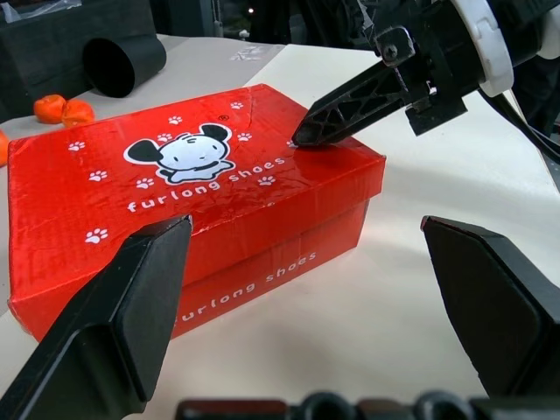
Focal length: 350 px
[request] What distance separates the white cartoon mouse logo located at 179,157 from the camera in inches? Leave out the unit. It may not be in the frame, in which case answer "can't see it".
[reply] 8.4
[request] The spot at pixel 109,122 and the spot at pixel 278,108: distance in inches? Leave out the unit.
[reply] 4.9
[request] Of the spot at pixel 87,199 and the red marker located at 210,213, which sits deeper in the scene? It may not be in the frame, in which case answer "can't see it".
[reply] can't see it
